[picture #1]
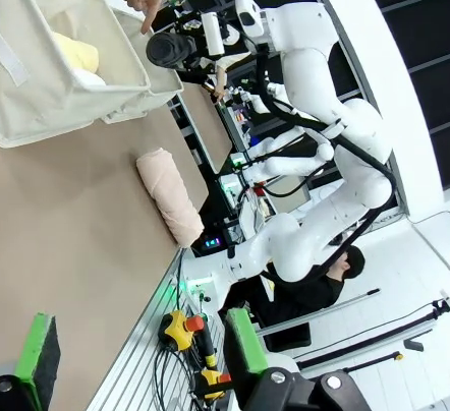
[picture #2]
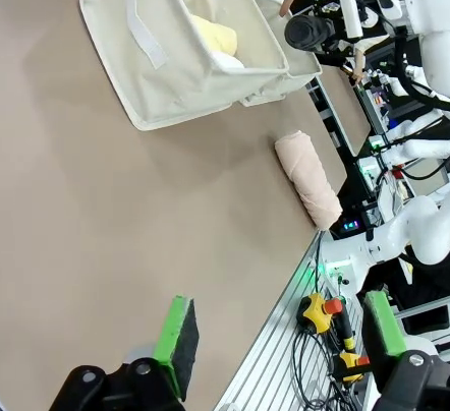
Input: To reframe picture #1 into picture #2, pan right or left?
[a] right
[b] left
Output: b
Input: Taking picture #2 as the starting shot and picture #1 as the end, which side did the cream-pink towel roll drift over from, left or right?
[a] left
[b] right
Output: b
